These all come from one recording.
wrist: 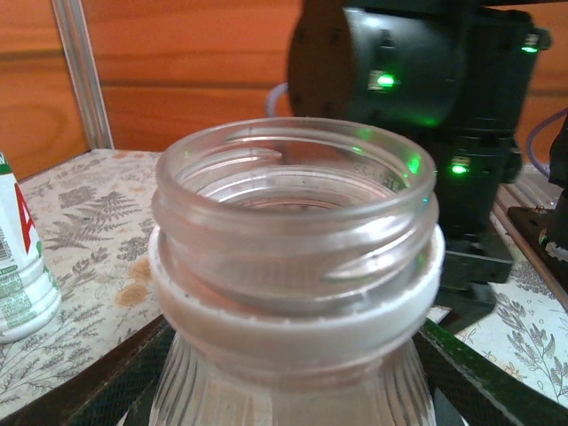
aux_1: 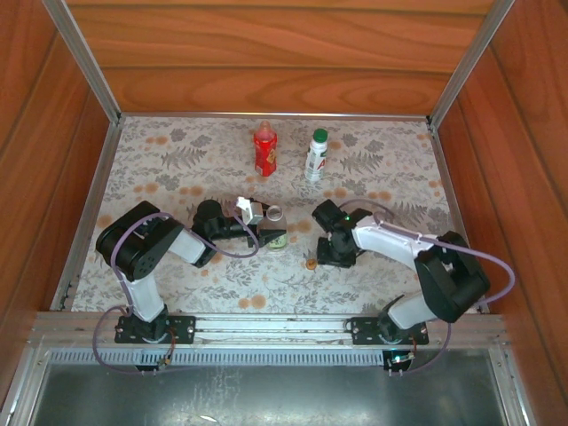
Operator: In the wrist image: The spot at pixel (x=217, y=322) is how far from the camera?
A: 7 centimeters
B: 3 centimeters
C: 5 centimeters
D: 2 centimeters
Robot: A
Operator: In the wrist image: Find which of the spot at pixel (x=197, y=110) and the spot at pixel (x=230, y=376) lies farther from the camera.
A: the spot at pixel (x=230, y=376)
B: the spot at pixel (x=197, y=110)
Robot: B
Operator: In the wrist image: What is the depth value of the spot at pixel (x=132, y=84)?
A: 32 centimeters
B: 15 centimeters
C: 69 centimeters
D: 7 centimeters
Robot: C
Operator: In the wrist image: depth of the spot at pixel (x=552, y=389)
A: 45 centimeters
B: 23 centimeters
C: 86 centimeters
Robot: B
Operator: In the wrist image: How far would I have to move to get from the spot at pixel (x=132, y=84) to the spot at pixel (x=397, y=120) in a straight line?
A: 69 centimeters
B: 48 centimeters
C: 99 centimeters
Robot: A
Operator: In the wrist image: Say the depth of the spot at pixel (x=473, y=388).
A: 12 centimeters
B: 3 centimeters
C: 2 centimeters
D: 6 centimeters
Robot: D
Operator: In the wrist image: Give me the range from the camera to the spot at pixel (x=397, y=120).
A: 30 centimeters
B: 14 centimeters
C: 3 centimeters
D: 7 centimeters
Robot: B
